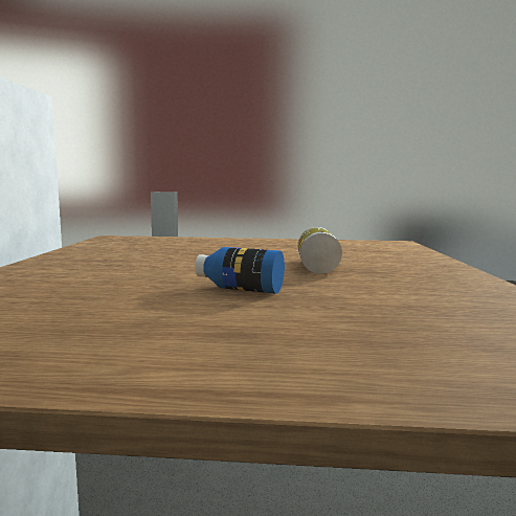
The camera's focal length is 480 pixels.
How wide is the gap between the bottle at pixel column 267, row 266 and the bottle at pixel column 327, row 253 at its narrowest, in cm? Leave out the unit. 12
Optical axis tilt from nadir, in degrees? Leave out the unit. 81
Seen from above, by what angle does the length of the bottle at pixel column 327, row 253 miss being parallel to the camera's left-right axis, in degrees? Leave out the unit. 88
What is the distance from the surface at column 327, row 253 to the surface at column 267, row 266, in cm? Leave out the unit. 19
